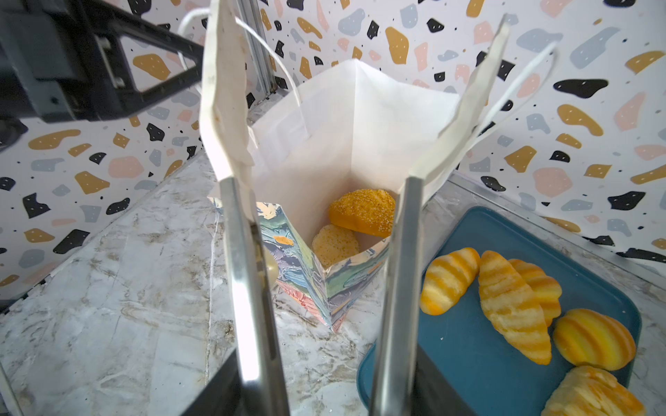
In the left-right direction, how far is the pale bun @ (333, 244) from the fingers, in inches?
right: 0.5
hmm, the speckled loaf @ (361, 210)... left of my hand or right?
right
gripper pushed 20 inches where it points... still short of the pale bun @ (333, 244)? Write 1 for yes and 0 for no.
0
How far forward along the gripper's pointing direction does the speckled loaf @ (361, 210) sit relative to the gripper's fingertips, in inches?
9.3
